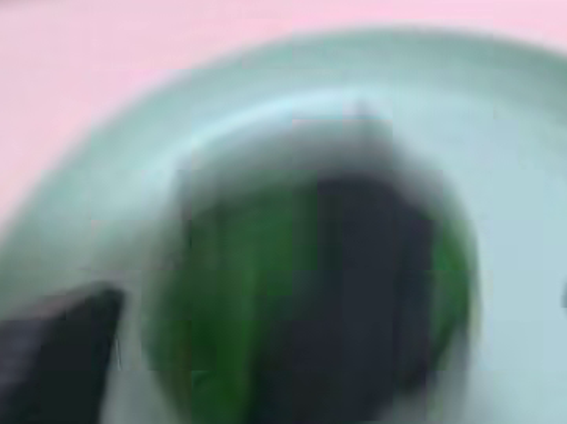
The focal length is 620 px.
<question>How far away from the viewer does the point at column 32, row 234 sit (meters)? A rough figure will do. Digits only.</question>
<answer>0.17</answer>
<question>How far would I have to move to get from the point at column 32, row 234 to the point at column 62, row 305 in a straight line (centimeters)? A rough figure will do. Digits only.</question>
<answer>9</answer>
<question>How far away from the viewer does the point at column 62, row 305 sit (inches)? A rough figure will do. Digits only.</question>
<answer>3</answer>
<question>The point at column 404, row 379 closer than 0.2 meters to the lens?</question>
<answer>Yes</answer>
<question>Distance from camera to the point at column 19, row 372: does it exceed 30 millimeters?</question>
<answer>Yes</answer>
